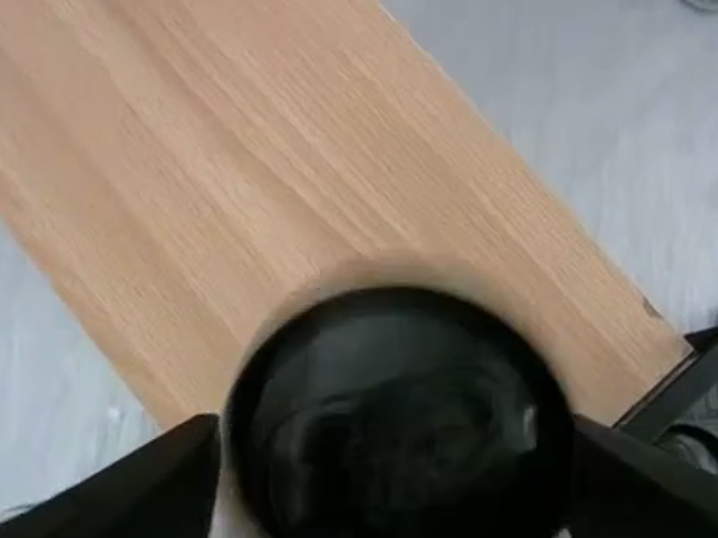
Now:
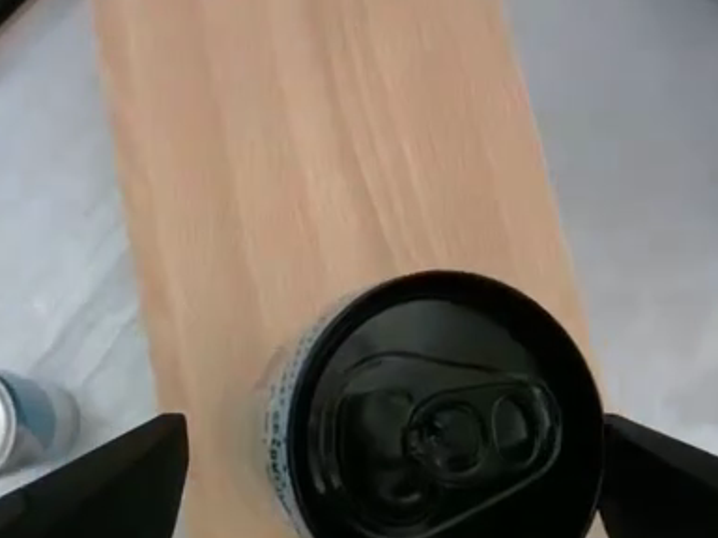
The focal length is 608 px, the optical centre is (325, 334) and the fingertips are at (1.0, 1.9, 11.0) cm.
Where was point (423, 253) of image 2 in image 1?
[360, 211]
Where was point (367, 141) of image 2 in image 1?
[246, 125]
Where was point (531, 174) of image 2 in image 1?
[426, 78]
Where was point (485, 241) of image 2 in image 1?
[413, 166]
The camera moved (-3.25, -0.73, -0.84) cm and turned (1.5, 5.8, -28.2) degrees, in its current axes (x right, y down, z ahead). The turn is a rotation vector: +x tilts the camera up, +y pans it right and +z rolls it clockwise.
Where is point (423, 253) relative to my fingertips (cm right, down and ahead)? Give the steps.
In image 1: (360, 211)
Lens distortion: small
Without the rotation = (360, 211) rotated by (-1.5, -5.8, 28.2) degrees = (350, 244)
Shift in x = 350 - 423 = -73 px
Pixels from centre = 350 - 325 = 25 px
Depth = (focal length · move right - pixels from centre · move ahead) / shift = (608 · (-3.25) - 25 · (-0.84)) / (-73) = (-1976 - (-21)) / (-73) = -1955 / (-73) = 26.8 cm
Right of the camera = (x - centre x) · depth / focal length = (423 - 325) · 26.8 / 608 = 4.3 cm
Down from the camera = (y - centre y) · depth / focal length = (253 - 334) · 26.8 / 608 = -3.6 cm
Offset = (right, down, depth) - fingertips = (4.3, -3.6, 26.8) - (1.0, 1.9, 11.0) = (3.3, -5.5, 15.8) cm
Between the fingers? no
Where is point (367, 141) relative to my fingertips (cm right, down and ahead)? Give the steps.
In image 1: (246, 125)
Lens distortion: small
Without the rotation = (246, 125) rotated by (-1.5, -5.8, 28.2) degrees = (291, 113)
Shift in x = 291 - 367 = -76 px
Pixels from centre = 291 - 325 = -34 px
Depth = (focal length · move right - pixels from centre · move ahead) / shift = (608 · (-3.25) - (-34) · (-0.84)) / (-76) = (-1976 - 28.56) / (-76) = -2004.56 / (-76) = 26.4 cm
Right of the camera = (x - centre x) · depth / focal length = (367 - 325) · 26.4 / 608 = 1.8 cm
Down from the camera = (y - centre y) · depth / focal length = (141 - 334) · 26.4 / 608 = -8.4 cm
Offset = (right, down, depth) - fingertips = (1.8, -8.4, 26.4) - (1.0, 1.9, 11.0) = (0.8, -10.3, 15.4) cm
Between the fingers? no
